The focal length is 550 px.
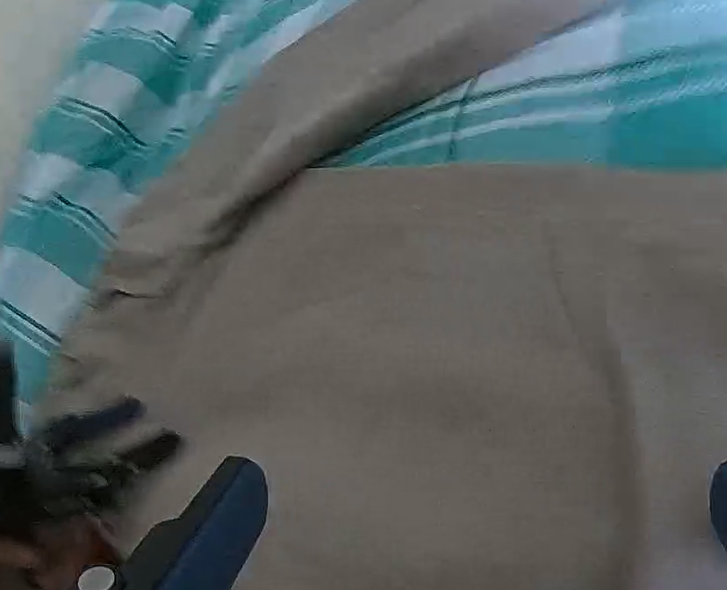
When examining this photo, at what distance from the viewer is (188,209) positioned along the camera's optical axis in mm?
438

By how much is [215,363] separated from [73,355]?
0.979 ft

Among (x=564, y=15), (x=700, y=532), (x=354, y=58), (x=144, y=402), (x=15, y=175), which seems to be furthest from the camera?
(x=15, y=175)

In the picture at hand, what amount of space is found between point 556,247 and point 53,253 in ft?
2.452

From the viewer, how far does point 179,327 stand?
1.293 feet

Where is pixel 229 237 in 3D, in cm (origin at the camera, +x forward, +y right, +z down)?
(40.2, -10.0, -4.2)

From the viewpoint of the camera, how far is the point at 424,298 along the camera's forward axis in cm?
21.8

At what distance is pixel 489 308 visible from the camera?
190 millimetres

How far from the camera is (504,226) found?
8.08 inches

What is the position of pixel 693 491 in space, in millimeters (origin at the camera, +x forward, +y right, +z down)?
(116, 81, 51)

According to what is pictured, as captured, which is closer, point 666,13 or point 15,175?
point 666,13

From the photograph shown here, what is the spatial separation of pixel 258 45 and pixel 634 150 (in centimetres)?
56.3

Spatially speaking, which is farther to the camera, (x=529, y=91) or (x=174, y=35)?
(x=174, y=35)

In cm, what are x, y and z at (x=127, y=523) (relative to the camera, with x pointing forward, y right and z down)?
(32.4, -16.3, 14.5)

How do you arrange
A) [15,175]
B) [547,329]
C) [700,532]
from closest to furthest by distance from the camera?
1. [700,532]
2. [547,329]
3. [15,175]

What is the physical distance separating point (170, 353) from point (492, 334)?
0.277 m

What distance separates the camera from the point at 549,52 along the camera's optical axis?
241 millimetres

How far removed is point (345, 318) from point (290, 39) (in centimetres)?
41.4

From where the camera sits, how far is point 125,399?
0.413m

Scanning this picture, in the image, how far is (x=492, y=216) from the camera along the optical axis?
0.212 metres

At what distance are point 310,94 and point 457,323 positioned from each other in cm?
26.8

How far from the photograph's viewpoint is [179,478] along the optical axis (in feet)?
1.004
